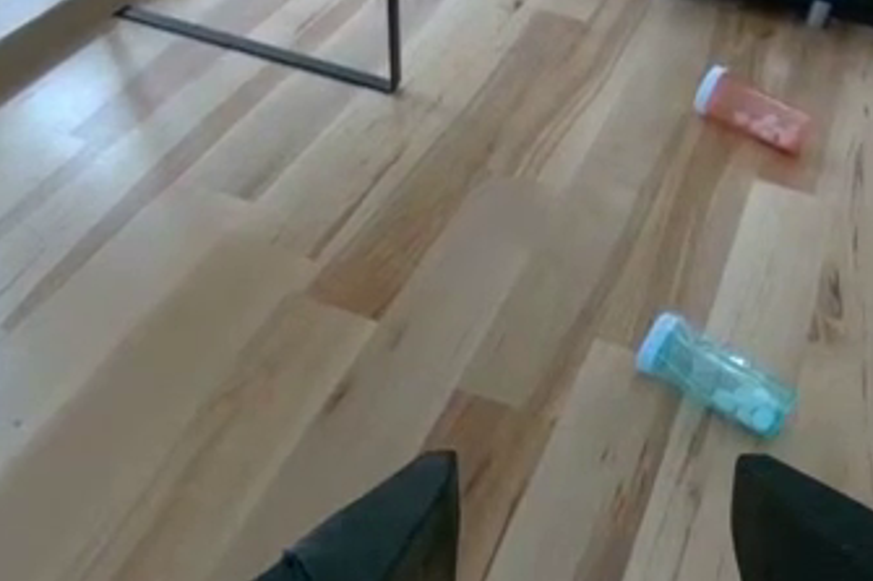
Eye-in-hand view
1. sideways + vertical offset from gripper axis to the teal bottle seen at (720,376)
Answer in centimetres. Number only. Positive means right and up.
(6.3, -7.0)
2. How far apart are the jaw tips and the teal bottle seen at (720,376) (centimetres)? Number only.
23.5
